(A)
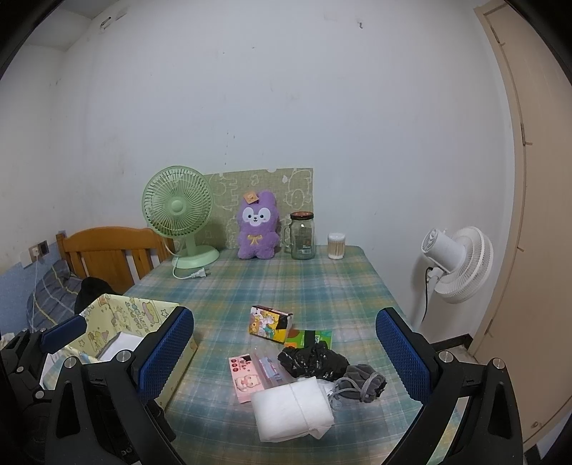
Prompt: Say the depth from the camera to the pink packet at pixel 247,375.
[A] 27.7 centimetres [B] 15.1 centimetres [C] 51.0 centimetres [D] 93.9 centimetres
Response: [A]

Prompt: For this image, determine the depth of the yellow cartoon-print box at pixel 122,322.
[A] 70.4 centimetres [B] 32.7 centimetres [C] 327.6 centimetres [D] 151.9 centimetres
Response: [B]

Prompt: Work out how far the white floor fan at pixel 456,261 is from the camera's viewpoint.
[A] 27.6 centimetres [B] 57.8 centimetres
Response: [B]

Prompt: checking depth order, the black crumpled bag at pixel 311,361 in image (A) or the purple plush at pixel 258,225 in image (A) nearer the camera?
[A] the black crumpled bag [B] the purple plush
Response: [A]

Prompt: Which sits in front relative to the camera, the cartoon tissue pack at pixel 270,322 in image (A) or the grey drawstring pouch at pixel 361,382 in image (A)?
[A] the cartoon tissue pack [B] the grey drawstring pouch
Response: [B]

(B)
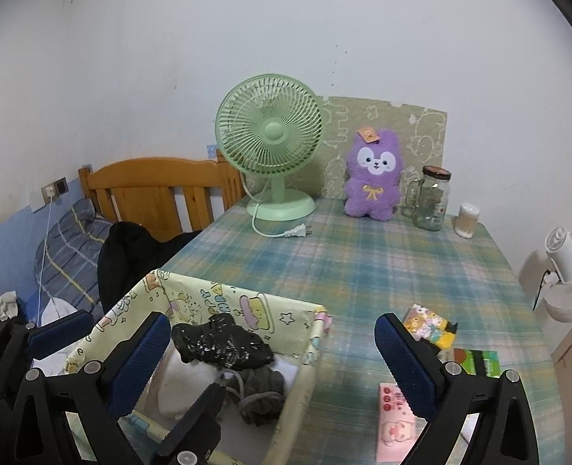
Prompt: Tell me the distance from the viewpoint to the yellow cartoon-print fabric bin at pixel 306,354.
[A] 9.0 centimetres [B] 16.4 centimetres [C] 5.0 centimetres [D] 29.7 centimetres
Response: [B]

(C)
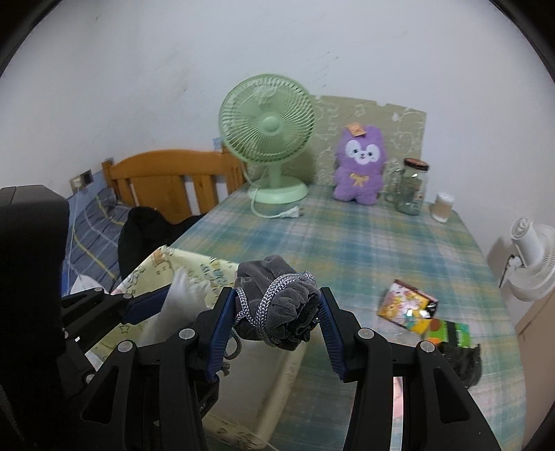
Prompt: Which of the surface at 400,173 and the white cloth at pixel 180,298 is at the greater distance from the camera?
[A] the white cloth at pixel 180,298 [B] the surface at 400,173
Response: [B]

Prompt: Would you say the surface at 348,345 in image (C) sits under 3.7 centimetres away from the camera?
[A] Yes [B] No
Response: [B]

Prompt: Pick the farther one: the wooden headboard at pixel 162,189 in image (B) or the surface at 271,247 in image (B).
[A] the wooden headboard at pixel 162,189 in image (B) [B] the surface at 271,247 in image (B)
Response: [A]

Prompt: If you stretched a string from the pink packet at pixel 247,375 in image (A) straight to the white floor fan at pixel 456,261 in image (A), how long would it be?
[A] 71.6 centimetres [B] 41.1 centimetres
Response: [A]

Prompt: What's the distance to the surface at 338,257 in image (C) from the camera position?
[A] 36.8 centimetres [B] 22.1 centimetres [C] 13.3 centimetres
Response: [A]

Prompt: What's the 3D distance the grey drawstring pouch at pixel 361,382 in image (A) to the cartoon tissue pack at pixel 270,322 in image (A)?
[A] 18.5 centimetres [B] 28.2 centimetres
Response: [A]

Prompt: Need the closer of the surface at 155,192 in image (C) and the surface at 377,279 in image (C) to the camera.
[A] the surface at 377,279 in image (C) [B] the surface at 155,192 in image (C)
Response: [A]

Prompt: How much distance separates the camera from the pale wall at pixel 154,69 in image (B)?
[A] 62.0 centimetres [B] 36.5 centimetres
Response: [A]

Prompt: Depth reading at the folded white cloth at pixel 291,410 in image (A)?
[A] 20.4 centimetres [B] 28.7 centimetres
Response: [A]

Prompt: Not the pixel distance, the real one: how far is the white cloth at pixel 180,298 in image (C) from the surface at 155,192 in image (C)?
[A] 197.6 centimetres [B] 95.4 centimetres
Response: [B]

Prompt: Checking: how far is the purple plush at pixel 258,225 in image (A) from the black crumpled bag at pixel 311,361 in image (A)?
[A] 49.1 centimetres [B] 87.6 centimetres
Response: [A]

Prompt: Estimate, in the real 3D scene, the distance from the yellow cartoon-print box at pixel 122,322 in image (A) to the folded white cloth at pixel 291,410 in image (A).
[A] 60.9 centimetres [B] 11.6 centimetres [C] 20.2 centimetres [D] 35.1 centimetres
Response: [D]

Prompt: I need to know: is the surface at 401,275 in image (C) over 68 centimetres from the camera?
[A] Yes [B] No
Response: [B]

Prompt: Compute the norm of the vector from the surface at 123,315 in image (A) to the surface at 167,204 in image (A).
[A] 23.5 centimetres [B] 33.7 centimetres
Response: [B]

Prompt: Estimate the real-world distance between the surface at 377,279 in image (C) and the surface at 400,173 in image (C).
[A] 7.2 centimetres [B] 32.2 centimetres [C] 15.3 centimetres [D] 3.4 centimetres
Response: [B]

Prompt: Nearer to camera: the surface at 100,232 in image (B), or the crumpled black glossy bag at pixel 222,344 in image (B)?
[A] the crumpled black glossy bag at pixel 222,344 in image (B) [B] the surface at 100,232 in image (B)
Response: [A]

